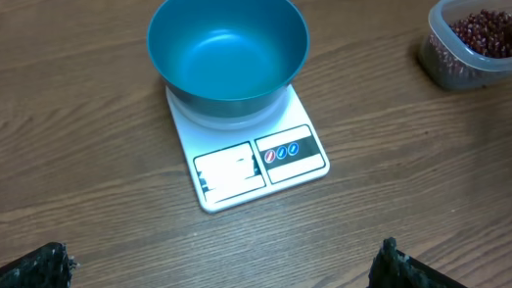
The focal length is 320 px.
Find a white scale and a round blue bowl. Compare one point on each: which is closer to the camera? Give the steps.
White scale: at (256, 154), depth ≈ 35.8 cm
Round blue bowl: at (229, 31), depth ≈ 40.2 cm
Comparison: 35.8 < 40.2
Closer: white scale
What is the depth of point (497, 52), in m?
0.40
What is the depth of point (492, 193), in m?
0.36
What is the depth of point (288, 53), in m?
0.37
